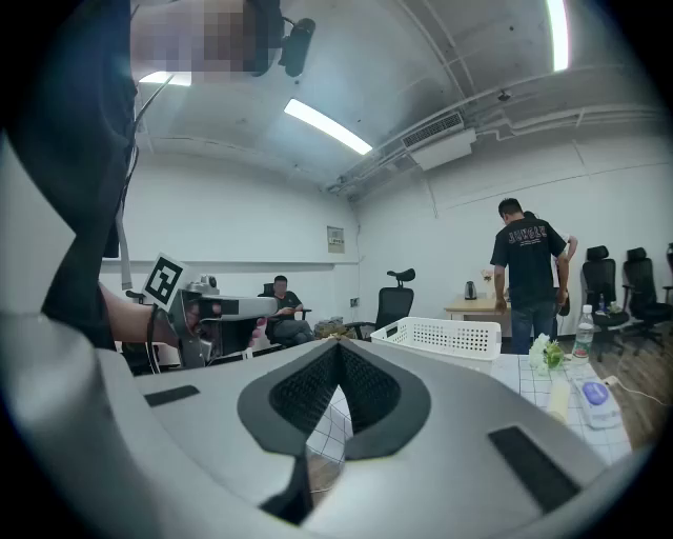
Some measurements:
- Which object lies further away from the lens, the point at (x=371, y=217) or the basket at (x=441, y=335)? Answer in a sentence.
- It would be the point at (x=371, y=217).
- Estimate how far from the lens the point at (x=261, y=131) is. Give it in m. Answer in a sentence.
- It's roughly 1.72 meters from the lens.
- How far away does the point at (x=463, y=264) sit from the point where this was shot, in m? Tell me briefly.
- Looks like 2.10 meters.
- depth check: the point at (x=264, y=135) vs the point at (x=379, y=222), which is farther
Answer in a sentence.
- That would be the point at (x=379, y=222).
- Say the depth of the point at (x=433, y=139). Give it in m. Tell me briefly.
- Approximately 1.68 meters.
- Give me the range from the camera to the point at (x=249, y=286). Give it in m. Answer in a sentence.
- I'd estimate 2.29 meters.
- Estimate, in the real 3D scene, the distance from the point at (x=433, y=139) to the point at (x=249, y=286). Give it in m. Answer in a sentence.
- The distance is about 3.49 meters.
